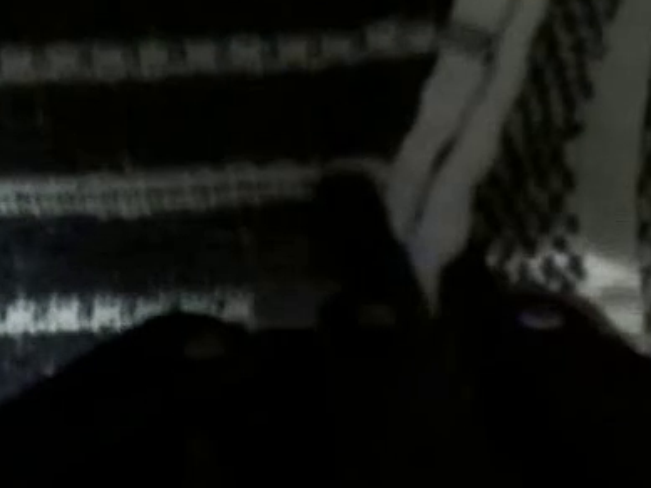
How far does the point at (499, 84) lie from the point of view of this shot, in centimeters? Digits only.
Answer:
15.1
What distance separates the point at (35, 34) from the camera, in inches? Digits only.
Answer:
6.0
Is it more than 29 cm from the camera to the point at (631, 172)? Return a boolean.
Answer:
False
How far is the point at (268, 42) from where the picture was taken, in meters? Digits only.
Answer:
0.151
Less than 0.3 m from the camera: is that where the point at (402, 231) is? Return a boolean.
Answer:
True
